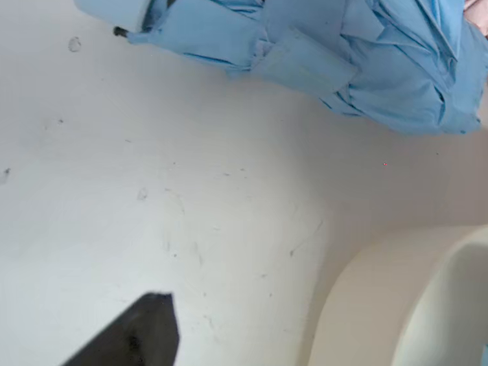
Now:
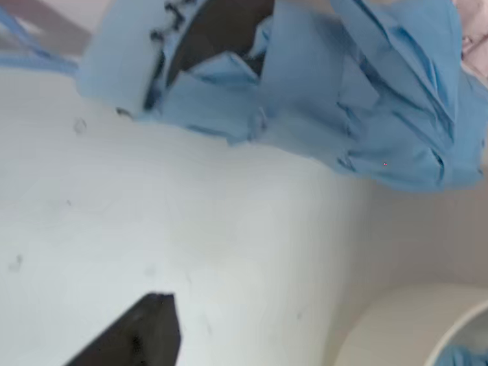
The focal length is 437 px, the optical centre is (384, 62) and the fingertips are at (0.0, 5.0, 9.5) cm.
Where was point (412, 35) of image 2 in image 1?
out of view
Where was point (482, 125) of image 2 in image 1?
[481, 74]
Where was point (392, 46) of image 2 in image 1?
out of view
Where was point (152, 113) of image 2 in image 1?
[150, 33]
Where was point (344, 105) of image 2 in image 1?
[347, 36]
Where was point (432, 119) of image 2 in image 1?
[434, 57]
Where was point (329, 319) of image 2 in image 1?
[321, 257]
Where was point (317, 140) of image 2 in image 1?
[318, 68]
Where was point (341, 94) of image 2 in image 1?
[345, 25]
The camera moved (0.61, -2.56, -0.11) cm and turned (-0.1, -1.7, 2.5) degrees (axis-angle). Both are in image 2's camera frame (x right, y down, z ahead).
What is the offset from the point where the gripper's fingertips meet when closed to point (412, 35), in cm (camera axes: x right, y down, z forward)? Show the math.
Same point in image 1: out of view, so can't triangulate
Depth ≈ 17.2 cm
Right of the camera = (x − centre x) × depth / focal length = (412 − 384) × 17.2 / 437 = 1.1 cm
Down from the camera = (y − centre y) × depth / focal length = (35 − 62) × 17.2 / 437 = -1.1 cm
From the fingertips = (right, down, depth) − fingertips = (1.1, -1.1, 17.2) − (0.0, 5.0, 9.5) = (1.1, -6.1, 7.7) cm
Between the fingers? no
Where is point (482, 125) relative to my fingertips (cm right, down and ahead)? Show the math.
Same point in image 1: (481, 74)
Lens distortion: small
With the camera's turn undone = (481, 74) rotated by (0.1, 1.7, -2.5) degrees = (495, 69)
Parallax in y = 69 − 125 = -56 px
Pixels from centre = 69 − 62 = 7 px
Depth = (focal length × move down − pixels from centre × move ahead) / parallax = (437 × (-2.56) − 7 × (-0.11)) / (-56) = (-1118.72 − (-0.77)) / (-56) = -1117.95 / (-56) = 20.0 cm
Right of the camera ≈ 4.5 cm
Down from the camera ≈ 2.7 cm
From the fingertips = (right, down, depth) − fingertips = (4.5, 2.7, 20.0) − (0.0, 5.0, 9.5) = (4.5, -2.3, 10.5) cm
Between the fingers? no
